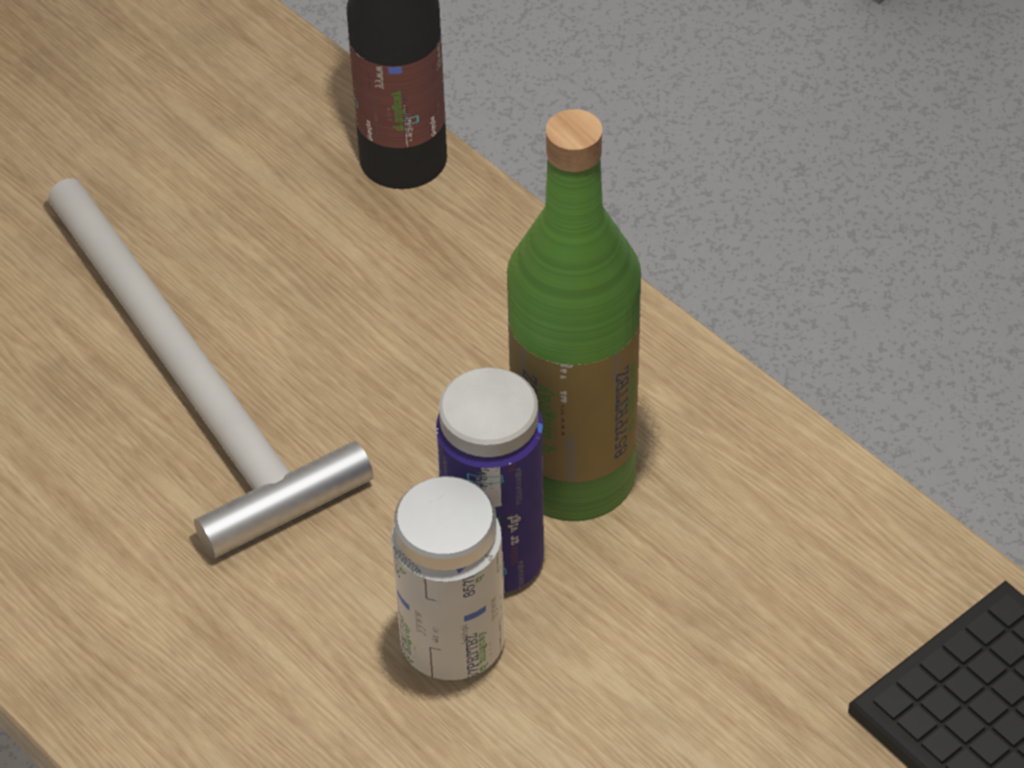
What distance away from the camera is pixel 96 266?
1.775m

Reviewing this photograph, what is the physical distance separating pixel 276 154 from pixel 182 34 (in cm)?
14.0

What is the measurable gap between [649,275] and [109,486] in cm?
112.6

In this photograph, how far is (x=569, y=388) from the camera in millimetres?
1557

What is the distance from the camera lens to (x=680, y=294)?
2707 millimetres

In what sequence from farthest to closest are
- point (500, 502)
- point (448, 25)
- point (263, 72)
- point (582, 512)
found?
1. point (448, 25)
2. point (263, 72)
3. point (582, 512)
4. point (500, 502)

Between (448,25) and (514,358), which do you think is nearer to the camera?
(514,358)

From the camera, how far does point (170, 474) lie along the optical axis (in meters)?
1.685

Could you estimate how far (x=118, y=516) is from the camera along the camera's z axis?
166.6cm

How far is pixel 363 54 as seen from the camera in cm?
174.6

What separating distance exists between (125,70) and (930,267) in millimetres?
1071

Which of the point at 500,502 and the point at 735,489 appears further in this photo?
the point at 735,489

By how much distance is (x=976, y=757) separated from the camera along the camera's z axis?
5.026 feet

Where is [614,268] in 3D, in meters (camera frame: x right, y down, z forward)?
(0.057, -0.064, 1.508)

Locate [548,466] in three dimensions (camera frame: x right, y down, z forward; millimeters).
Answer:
(22, 49, 1620)

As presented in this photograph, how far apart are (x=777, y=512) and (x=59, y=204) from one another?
1.712ft

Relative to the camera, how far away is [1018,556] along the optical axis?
250.0 cm
